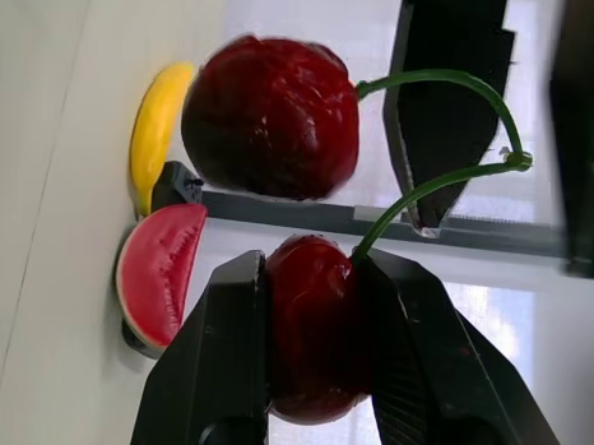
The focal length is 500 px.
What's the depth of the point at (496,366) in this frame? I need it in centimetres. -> 6.5 cm
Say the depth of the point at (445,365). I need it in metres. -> 0.064 m
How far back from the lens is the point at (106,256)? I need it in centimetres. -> 41.4 cm
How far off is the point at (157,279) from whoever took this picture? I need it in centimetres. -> 43.5 cm
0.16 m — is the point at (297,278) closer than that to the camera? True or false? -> true
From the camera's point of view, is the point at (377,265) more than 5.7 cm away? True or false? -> true
